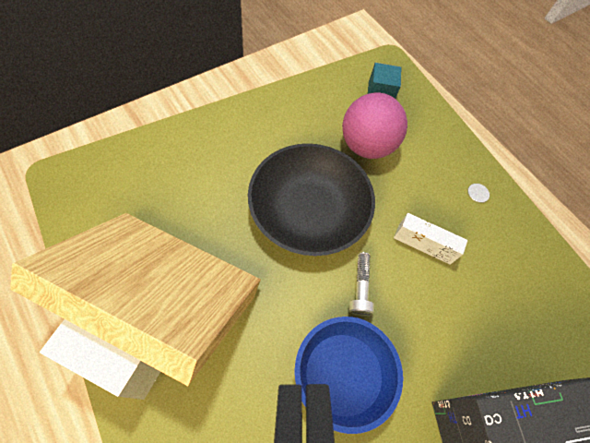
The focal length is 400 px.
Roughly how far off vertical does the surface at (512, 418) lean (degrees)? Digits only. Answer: 90
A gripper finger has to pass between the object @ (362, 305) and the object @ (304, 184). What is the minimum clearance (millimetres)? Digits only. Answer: 11
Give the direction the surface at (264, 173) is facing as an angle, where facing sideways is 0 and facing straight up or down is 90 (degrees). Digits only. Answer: 36
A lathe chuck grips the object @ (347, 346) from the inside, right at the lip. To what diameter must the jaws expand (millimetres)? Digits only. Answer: 67
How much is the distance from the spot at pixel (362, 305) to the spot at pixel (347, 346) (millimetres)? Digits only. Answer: 32
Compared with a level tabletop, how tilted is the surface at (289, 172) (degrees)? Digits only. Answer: 35
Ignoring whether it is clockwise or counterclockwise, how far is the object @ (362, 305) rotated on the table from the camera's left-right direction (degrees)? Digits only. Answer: 83
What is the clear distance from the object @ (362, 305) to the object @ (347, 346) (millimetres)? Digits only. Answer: 7
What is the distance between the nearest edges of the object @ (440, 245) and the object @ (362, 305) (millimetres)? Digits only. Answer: 31
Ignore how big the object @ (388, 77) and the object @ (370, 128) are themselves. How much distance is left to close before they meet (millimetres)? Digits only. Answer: 27
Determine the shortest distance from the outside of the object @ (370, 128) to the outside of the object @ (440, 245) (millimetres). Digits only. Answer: 58
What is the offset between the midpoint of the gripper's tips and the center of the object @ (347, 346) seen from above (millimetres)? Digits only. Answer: 52
